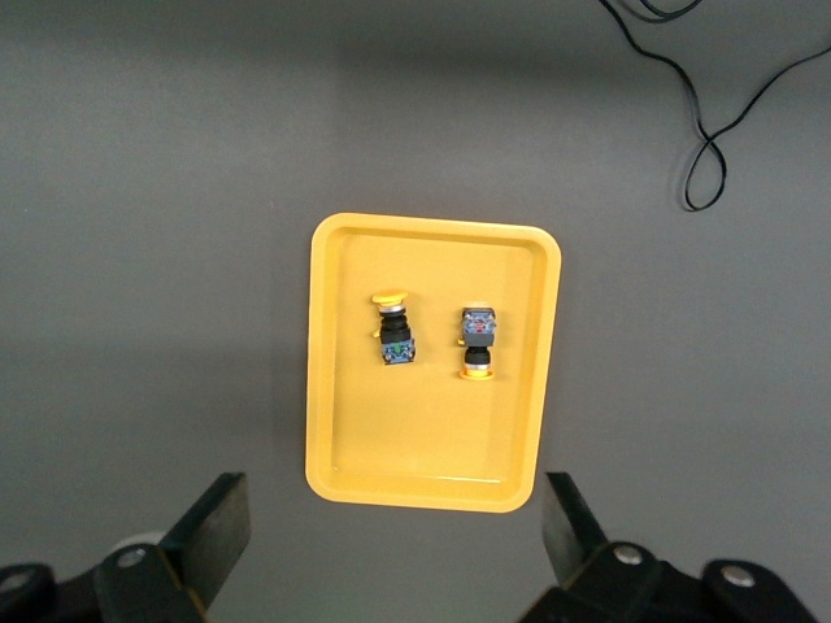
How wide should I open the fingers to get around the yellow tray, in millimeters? 265
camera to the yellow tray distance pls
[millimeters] 600
